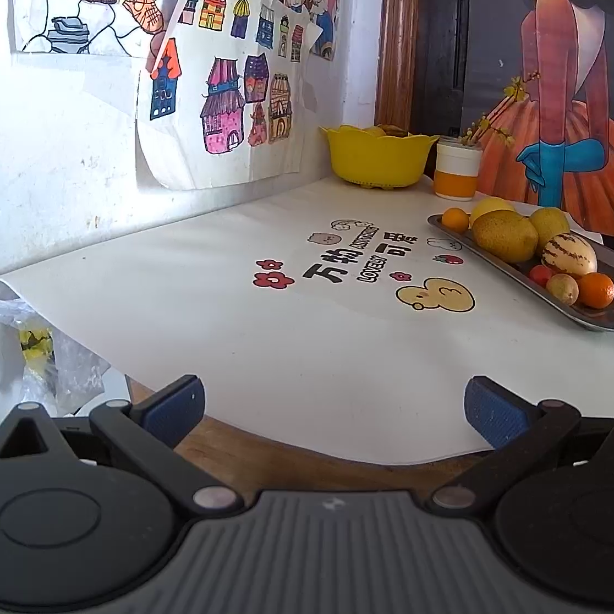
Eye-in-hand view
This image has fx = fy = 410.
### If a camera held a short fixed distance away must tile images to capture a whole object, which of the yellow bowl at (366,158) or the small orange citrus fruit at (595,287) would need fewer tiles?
The small orange citrus fruit

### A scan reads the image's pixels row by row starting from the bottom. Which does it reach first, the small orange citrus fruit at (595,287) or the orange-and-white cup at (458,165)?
The small orange citrus fruit

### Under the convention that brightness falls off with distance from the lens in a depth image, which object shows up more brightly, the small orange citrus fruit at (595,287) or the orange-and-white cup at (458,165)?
The small orange citrus fruit

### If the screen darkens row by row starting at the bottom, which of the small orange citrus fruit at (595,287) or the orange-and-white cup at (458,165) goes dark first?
The small orange citrus fruit

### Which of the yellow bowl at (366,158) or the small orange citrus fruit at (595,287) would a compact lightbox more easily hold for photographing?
The small orange citrus fruit

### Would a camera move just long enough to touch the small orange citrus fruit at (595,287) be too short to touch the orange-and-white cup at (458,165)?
Yes

